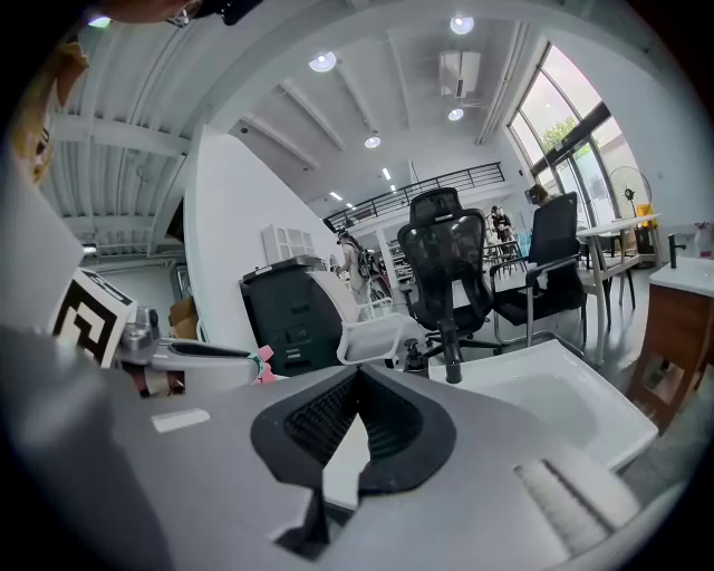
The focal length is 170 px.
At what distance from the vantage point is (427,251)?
886 millimetres

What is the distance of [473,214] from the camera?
30.25 inches

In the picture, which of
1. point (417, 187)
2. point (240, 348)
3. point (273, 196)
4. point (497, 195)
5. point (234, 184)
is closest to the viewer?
point (240, 348)

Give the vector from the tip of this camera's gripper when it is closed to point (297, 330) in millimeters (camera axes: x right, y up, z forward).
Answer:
(-386, -253, 914)

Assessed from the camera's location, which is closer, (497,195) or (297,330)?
(297,330)

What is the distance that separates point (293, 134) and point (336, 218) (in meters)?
3.442

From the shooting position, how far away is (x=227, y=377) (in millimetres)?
109

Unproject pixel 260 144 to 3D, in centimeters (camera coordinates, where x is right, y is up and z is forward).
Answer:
(-321.8, 455.8, 410.1)

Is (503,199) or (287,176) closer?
(503,199)

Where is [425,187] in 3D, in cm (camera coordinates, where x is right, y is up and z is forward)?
(229.1, 326.3, 507.6)

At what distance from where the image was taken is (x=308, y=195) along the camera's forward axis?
610.1 cm

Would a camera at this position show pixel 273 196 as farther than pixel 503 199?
No

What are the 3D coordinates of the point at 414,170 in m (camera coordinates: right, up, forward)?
(1.897, 3.850, 4.927)

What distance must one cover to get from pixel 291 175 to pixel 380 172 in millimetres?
3332

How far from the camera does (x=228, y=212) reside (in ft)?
5.938

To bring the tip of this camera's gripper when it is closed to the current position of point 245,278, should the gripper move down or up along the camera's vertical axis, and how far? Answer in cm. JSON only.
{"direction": "up", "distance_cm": 8.5}

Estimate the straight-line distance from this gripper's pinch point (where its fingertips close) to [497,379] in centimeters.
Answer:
45.5

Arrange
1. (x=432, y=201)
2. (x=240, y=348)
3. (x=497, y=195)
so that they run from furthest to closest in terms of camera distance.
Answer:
(x=497, y=195)
(x=240, y=348)
(x=432, y=201)

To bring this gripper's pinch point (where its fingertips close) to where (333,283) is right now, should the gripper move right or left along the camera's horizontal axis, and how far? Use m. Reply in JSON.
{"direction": "left", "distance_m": 0.149}

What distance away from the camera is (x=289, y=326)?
3.356 ft

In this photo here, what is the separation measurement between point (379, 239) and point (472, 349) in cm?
530.8

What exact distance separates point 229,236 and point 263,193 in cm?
126.7

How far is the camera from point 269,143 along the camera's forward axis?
13.980 feet

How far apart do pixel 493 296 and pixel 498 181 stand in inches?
221.75

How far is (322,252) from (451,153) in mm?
5283

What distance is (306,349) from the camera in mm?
1018

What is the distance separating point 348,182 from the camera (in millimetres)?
5713
